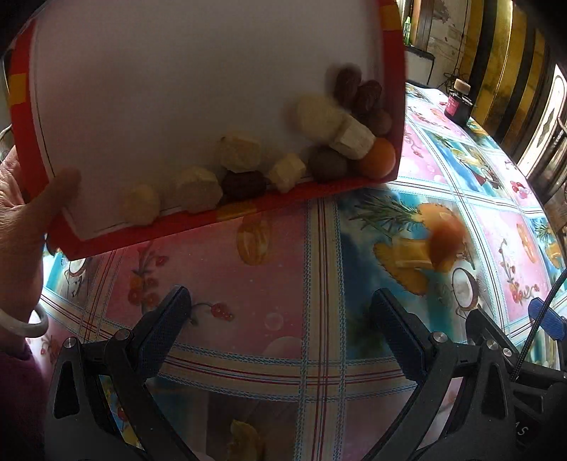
Which is closer to where the photo was taken from, pixel <222, 409> or pixel <321, 164>?
Pixel <222, 409>
Report the depth difference of pixel <359, 234> with respect to pixel <297, 396>. Give it in mm.
55 millimetres
300 millimetres: is pixel <283, 157> farther than that from the camera? Reply YES or NO.
NO
What is the depth value of pixel <290, 148> in mm?
133 millimetres
